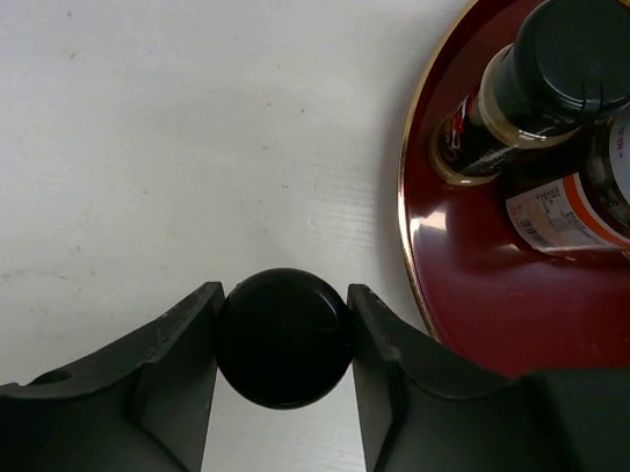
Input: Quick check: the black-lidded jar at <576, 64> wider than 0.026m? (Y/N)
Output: Y
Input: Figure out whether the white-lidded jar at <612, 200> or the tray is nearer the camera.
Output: white-lidded jar
